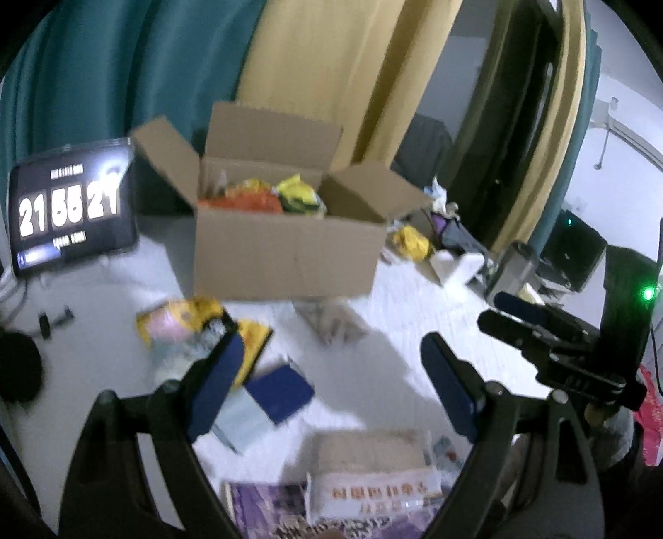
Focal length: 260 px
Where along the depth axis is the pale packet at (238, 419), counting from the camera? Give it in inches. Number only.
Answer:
7.2
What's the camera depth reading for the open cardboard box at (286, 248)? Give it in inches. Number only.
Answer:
11.7
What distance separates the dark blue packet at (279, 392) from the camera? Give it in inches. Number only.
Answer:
8.7
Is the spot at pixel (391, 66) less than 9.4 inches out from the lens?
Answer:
No.
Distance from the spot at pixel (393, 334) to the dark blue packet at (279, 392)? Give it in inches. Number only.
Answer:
7.9
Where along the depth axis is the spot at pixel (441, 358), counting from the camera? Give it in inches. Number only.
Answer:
3.5
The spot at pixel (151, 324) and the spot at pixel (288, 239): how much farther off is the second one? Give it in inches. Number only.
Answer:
3.2
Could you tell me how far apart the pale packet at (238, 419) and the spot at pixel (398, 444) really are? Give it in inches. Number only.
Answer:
5.9
